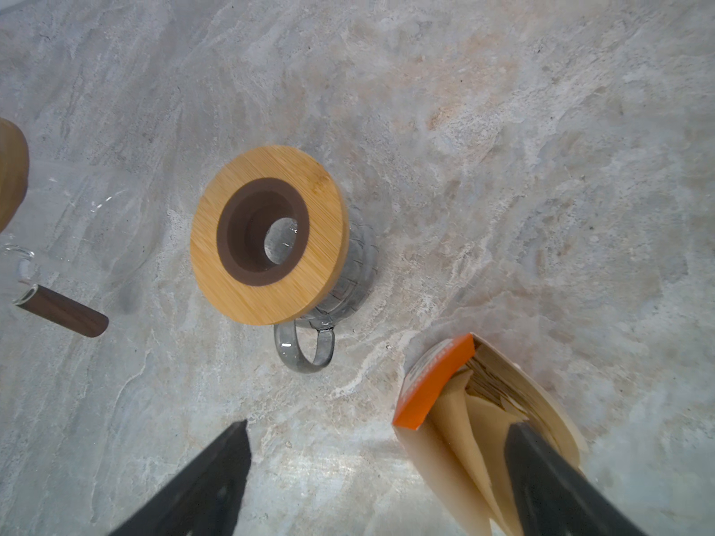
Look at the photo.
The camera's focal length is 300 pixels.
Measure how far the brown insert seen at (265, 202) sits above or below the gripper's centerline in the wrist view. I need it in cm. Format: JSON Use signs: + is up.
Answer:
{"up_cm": 4}
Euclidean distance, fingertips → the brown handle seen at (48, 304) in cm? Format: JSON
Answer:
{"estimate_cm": 32}
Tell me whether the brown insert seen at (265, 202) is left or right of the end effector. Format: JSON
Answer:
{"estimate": "left"}
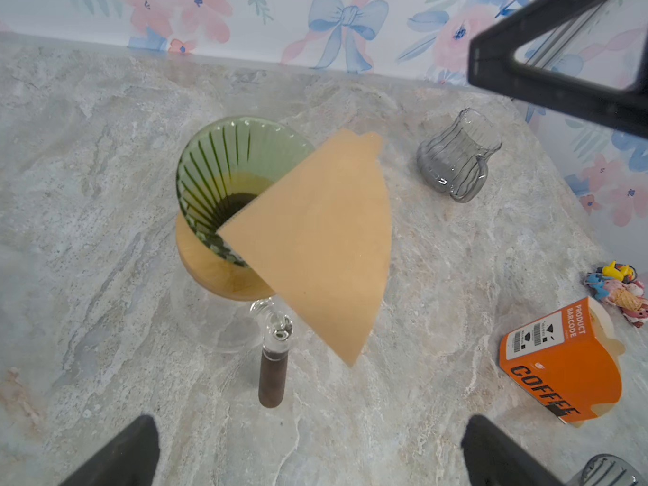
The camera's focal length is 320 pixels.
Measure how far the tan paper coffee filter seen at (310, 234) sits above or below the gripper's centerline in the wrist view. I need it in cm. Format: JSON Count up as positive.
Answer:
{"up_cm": 2}
